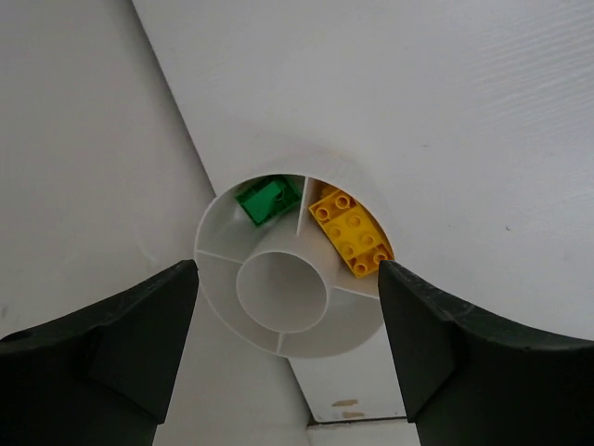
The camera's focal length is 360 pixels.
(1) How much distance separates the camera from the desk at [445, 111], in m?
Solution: About 0.278 m.
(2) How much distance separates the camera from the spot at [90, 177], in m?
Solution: About 0.236 m.
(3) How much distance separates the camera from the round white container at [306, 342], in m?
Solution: About 0.281 m.
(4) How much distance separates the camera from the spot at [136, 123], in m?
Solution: About 0.290 m.
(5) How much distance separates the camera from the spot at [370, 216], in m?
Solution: About 0.243 m.
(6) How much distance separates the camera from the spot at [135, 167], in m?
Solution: About 0.276 m.
